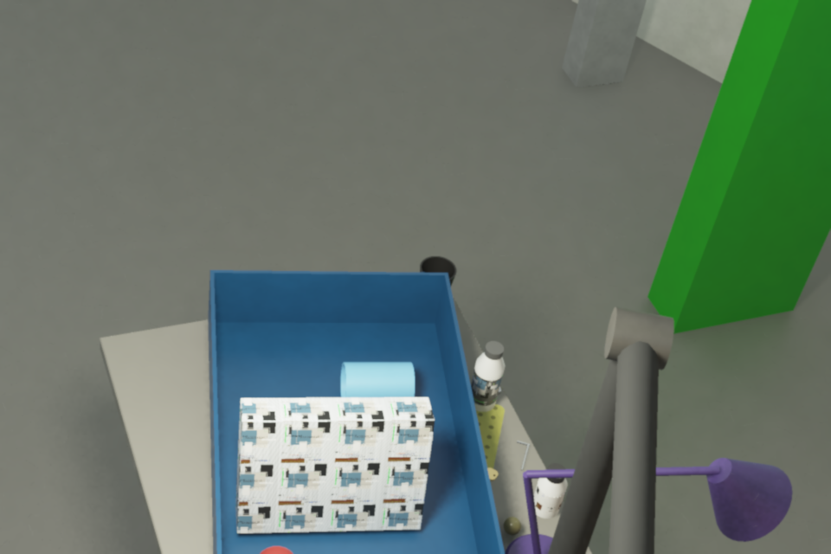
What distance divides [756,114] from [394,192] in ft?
3.701

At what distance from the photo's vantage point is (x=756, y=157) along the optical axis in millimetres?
3185

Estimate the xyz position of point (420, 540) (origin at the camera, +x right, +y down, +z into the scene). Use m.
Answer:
(0.007, 0.397, 2.062)

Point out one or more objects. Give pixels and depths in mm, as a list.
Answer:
- ball (512, 525): 2078 mm
- box (332, 464): 1974 mm

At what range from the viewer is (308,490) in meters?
1.991

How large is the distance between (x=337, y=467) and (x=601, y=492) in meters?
0.434

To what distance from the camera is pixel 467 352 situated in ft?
7.757

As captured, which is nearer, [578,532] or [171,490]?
[578,532]

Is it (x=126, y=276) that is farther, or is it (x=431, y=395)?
(x=126, y=276)

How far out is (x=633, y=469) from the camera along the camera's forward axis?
1456mm

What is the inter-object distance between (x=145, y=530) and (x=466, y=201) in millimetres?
1398

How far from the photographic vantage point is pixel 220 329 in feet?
7.618

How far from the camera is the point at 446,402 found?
2.270 metres

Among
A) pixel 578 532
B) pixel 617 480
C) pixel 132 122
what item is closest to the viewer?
pixel 617 480

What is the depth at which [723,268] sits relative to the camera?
3.446 meters

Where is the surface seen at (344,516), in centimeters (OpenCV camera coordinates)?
(-10.6, 35.4, 202.6)

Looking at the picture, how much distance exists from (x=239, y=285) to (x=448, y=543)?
560 mm

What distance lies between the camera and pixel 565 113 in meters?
4.220
